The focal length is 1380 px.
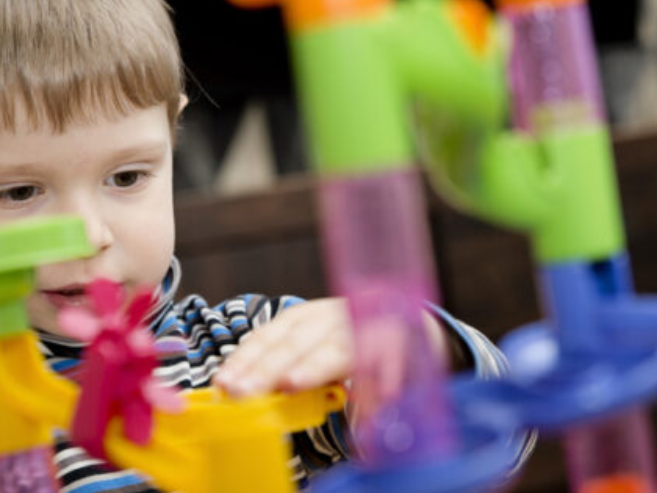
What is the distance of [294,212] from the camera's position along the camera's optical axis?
1910 millimetres

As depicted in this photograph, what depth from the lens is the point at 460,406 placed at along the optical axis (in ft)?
1.47

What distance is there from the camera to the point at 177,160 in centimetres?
236

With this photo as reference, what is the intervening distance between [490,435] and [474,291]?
5.27 feet

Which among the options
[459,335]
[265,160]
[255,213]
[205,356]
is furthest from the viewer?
[265,160]

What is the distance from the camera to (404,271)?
0.42 metres

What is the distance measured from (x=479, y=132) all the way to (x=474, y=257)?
1.59 m

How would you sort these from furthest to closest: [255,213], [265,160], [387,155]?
1. [265,160]
2. [255,213]
3. [387,155]

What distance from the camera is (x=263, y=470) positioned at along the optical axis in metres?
0.47

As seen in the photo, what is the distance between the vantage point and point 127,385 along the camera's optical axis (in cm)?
52

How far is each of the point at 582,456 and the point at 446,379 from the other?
7 cm

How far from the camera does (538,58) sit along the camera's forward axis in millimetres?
476

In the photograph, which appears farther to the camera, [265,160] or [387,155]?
[265,160]

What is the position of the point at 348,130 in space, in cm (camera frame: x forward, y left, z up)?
(42, -1, 3)

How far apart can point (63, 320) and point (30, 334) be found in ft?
0.10

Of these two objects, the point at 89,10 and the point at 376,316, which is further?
the point at 89,10

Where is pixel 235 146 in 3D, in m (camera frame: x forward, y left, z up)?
(2.42, 0.16, 0.18)

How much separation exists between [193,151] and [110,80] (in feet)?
5.01

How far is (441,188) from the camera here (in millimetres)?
501

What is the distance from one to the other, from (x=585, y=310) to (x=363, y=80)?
0.12 m

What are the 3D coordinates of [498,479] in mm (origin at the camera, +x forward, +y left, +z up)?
(440, -54, -74)

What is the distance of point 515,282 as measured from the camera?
207cm

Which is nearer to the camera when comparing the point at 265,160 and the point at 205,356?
the point at 205,356
